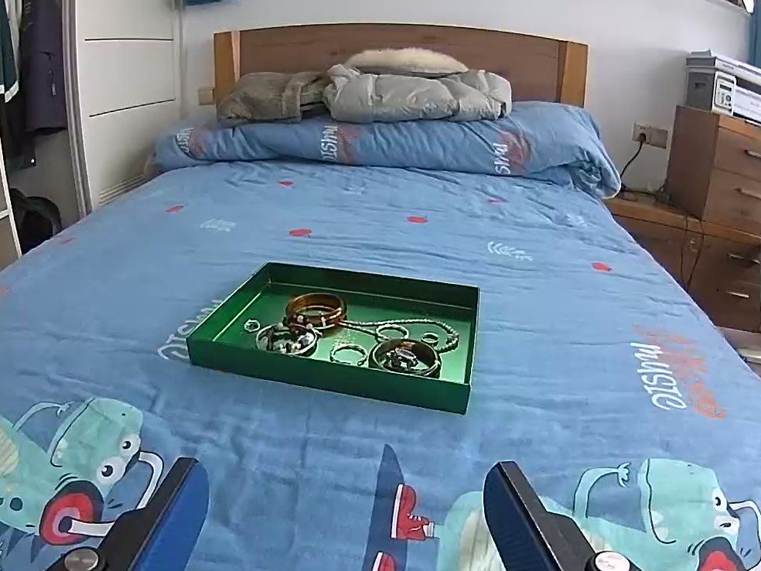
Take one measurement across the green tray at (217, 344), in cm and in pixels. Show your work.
Physical size ~ 30.9 cm
Edge pixels: (216, 308), (473, 351)
Size in the image = sqrt((473 - 216)**2 + (351 - 308)**2) = 261 px
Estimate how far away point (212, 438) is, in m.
0.417
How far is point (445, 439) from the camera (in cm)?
41.1
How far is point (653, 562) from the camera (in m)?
0.285
